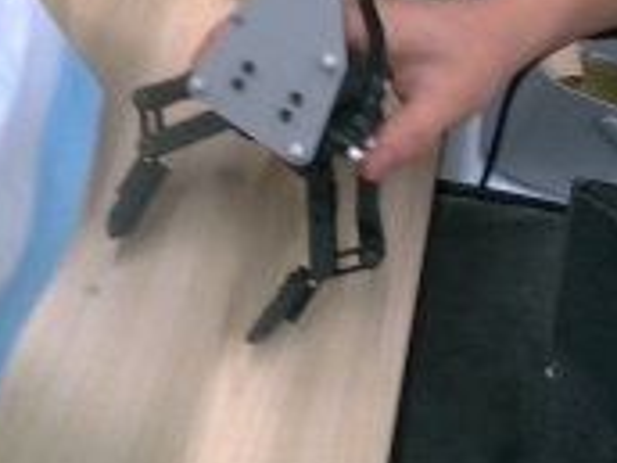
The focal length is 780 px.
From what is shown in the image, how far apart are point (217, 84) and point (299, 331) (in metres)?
0.145

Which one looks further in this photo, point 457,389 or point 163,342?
point 457,389

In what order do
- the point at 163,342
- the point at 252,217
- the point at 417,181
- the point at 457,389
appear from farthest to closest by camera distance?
1. the point at 457,389
2. the point at 417,181
3. the point at 252,217
4. the point at 163,342

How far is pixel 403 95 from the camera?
35.0cm

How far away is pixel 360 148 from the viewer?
318 mm

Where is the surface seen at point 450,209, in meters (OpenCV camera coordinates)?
(0.089, -0.015, 0.528)

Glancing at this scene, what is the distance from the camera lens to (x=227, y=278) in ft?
1.261

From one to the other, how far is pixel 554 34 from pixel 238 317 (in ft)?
0.661

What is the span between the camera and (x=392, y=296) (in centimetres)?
40.3

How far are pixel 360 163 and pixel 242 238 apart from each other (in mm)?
96

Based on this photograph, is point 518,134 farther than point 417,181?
Yes

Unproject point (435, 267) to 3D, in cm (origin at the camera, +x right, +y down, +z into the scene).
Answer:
(7.5, 2.1, 49.7)

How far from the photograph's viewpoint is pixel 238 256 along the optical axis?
0.391 meters

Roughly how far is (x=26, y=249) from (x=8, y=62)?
43mm

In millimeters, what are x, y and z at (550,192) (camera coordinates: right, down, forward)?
(312, -55, 1084)

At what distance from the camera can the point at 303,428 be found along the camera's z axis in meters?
0.359

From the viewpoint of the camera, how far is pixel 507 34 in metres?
0.366

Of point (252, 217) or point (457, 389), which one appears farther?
point (457, 389)

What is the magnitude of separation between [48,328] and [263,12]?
177mm

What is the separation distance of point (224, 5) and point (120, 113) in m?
0.106

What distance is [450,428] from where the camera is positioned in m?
0.470

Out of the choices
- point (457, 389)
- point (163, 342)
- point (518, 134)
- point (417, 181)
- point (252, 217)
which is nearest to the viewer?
point (163, 342)

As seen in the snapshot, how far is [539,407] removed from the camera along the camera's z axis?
471 millimetres
